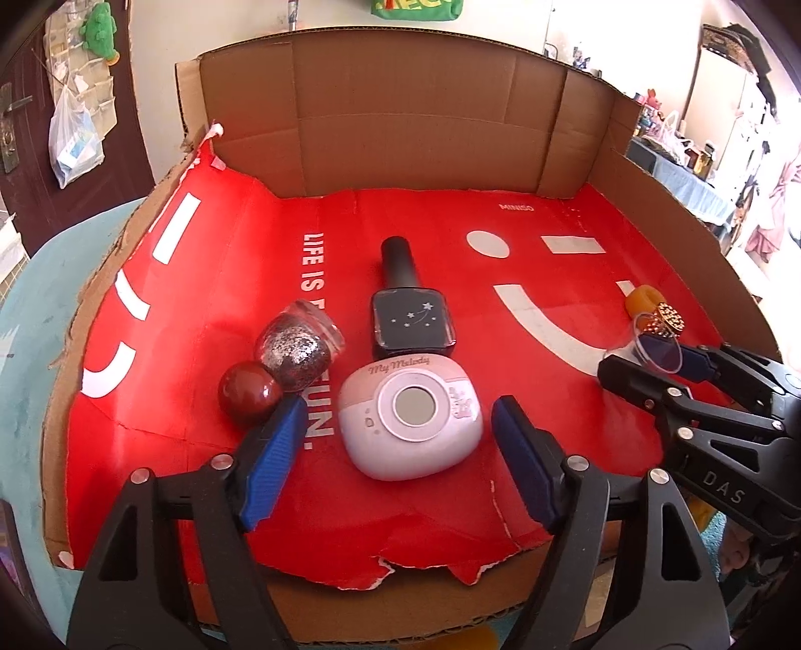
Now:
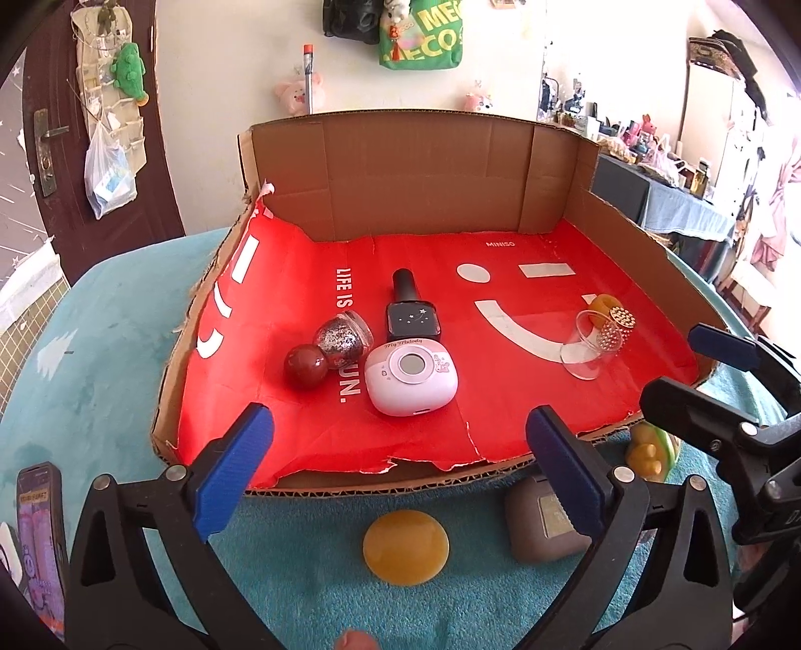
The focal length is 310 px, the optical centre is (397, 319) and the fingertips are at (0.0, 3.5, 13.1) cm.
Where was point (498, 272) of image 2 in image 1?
[518, 244]
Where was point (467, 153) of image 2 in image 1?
[482, 92]
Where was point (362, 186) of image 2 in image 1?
[342, 126]
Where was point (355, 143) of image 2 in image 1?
[335, 71]
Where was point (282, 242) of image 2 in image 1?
[233, 200]
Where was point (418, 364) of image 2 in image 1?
[424, 405]
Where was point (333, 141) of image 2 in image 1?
[305, 67]
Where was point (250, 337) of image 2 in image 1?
[174, 348]
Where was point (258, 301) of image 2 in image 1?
[190, 289]
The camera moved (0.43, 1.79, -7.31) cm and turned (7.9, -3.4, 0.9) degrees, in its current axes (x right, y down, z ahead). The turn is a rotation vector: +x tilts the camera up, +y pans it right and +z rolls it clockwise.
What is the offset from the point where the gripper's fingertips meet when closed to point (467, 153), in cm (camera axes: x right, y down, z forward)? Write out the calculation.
Same point in image 1: (482, 92)
Lens distortion: too large to triangulate
Estimated depth ≈ 27.5 cm
Right of the camera ≈ 7.1 cm
Down from the camera ≈ -16.8 cm
Offset = (right, down, depth) − fingertips = (7.1, -16.8, 27.5) − (0.0, 3.5, 13.1) = (7.1, -20.3, 14.4) cm
If I closed now, would that point be between the fingertips? no
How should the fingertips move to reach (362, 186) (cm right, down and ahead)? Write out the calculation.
Same point in image 1: (342, 126)
Lens distortion: too large to triangulate
Estimated depth ≈ 28.6 cm
Right of the camera ≈ -3.5 cm
Down from the camera ≈ -13.2 cm
Offset = (right, down, depth) − fingertips = (-3.5, -13.2, 28.6) − (0.0, 3.5, 13.1) = (-3.5, -16.7, 15.5) cm
If I closed now, would that point be between the fingertips? no
